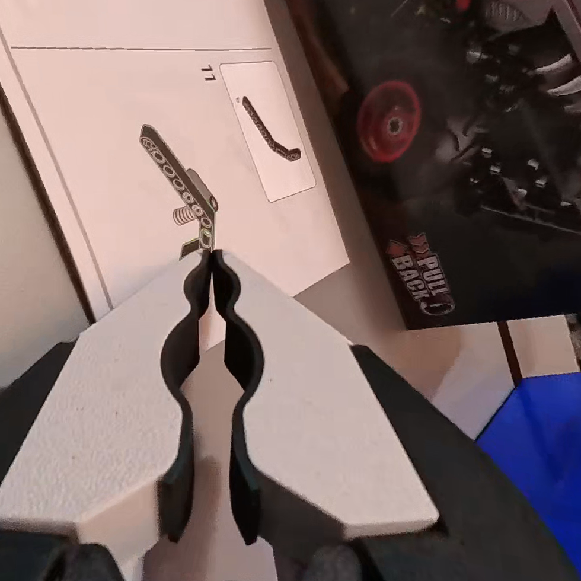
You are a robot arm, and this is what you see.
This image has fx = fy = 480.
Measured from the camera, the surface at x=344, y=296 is 218 millimeters away.
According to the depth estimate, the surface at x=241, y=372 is 105 millimeters from the camera.
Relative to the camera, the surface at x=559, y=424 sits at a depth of 289 millimeters.
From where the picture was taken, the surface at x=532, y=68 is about 187 millimeters away.
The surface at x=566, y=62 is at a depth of 182 millimeters.
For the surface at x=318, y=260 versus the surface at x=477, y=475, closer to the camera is the surface at x=477, y=475.
